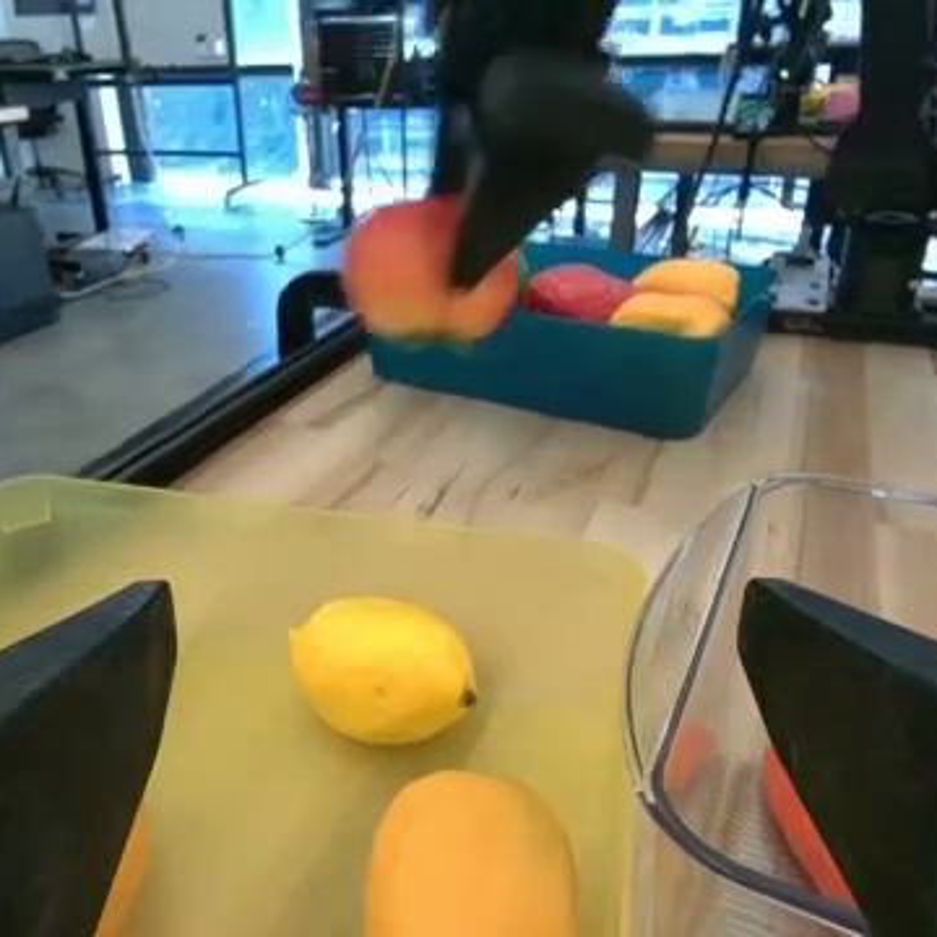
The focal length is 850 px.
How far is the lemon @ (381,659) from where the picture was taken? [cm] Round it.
It's about 27 centimetres away.

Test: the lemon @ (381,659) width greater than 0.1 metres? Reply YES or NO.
NO

